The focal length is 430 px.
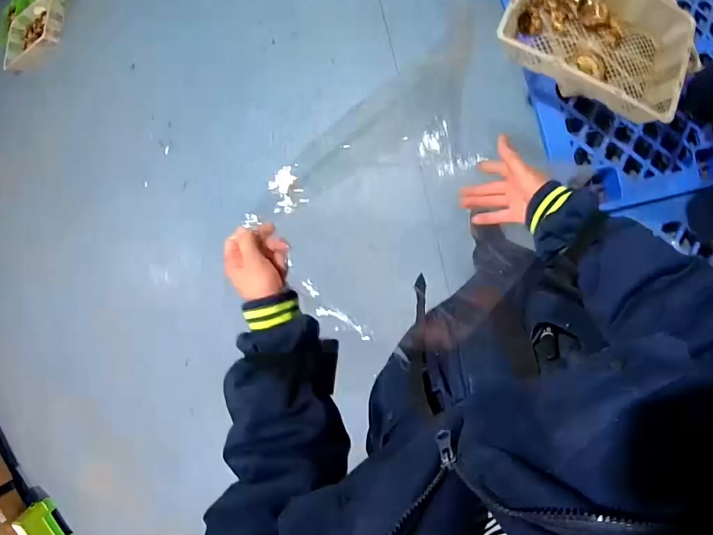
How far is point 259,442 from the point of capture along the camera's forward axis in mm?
382

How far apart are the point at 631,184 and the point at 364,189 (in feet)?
2.842

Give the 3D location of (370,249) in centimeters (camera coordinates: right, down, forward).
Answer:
(4.5, -5.7, 137.9)

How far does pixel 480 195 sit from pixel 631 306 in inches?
10.36

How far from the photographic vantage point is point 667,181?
1030 millimetres

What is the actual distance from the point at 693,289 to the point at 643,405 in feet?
0.681

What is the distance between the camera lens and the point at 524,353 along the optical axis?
0.427m

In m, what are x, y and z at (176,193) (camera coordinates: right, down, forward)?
(-0.699, -0.270, 1.520)

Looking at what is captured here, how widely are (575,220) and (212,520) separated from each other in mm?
503

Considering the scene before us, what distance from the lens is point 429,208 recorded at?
130.7 cm

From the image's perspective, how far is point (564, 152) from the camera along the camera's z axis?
1.112 m

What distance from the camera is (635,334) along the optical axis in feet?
1.134

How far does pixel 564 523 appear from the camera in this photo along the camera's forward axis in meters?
0.148

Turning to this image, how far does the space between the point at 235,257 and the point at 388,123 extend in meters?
1.019

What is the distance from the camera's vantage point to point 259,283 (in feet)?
1.480

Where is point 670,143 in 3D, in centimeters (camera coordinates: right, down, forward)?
(98.8, -38.3, 103.3)

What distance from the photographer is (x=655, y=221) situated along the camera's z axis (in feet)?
3.482
